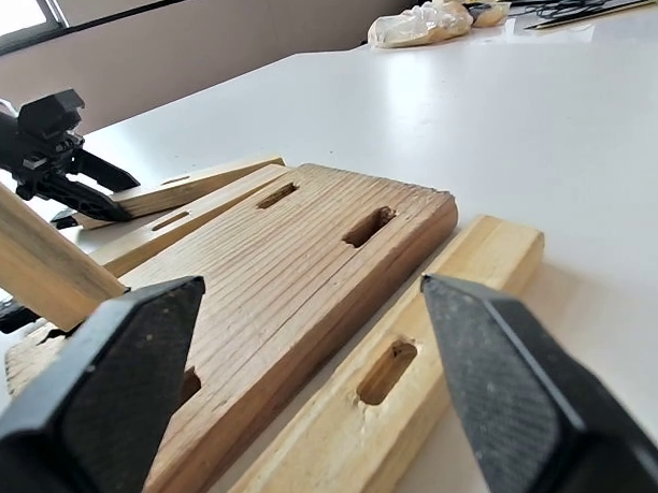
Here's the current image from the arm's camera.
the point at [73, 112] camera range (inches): 11.6
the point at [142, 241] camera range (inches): 9.2
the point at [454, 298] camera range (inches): 3.2
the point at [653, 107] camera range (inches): 10.7
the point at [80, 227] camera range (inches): 13.1
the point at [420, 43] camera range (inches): 24.5
